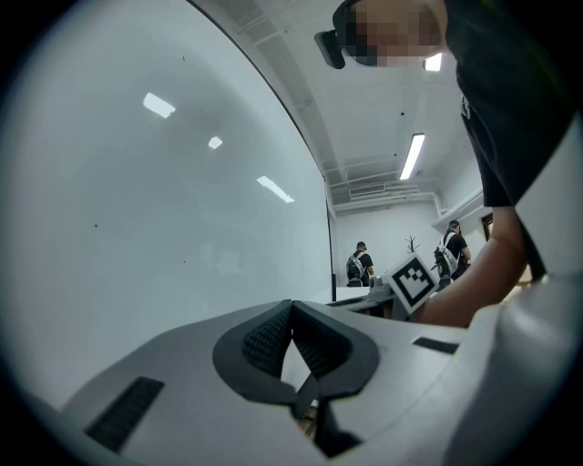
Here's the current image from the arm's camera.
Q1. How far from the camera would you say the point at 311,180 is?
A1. 56.0 cm

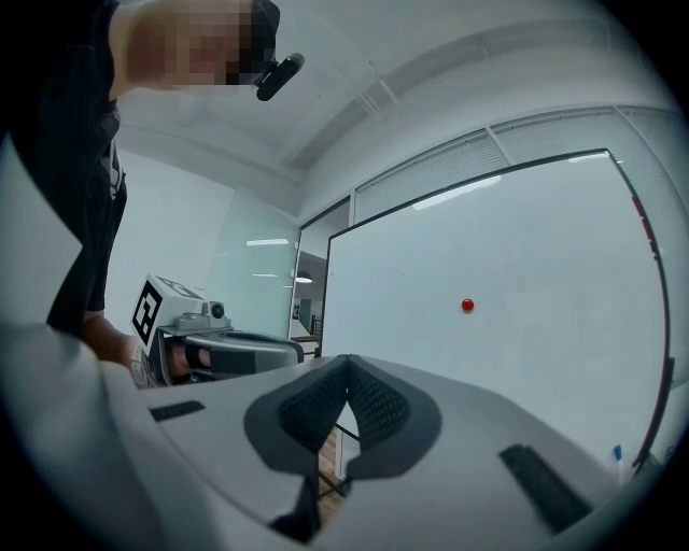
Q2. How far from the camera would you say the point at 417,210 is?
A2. 52.7 cm

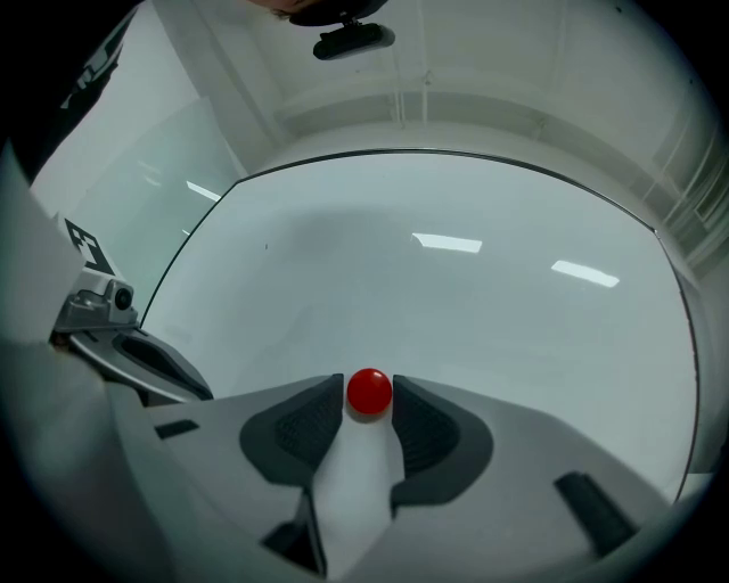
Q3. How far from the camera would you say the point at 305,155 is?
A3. 126.0 cm

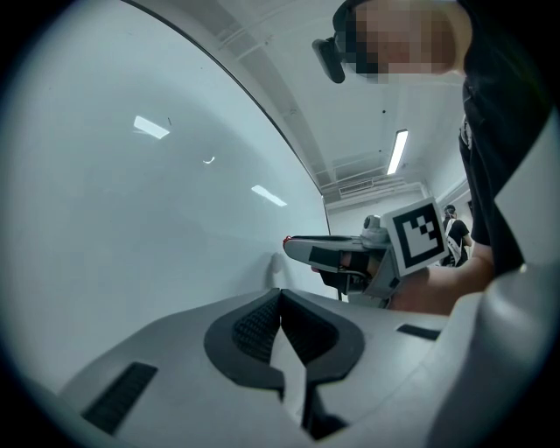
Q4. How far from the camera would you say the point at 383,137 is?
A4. 218.6 cm

